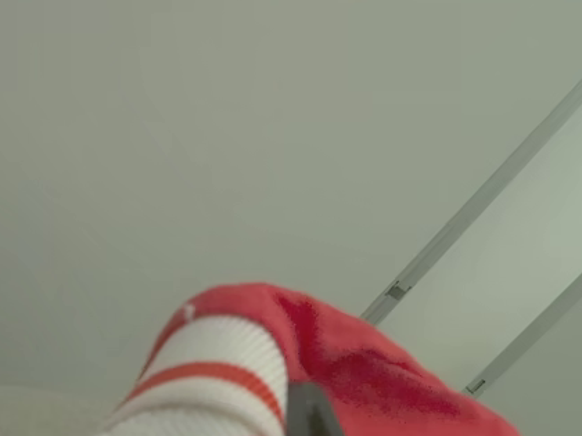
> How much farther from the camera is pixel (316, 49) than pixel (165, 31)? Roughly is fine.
12 cm
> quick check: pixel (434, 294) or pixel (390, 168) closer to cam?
Pixel (390, 168)
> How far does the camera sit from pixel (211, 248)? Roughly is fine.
92 cm
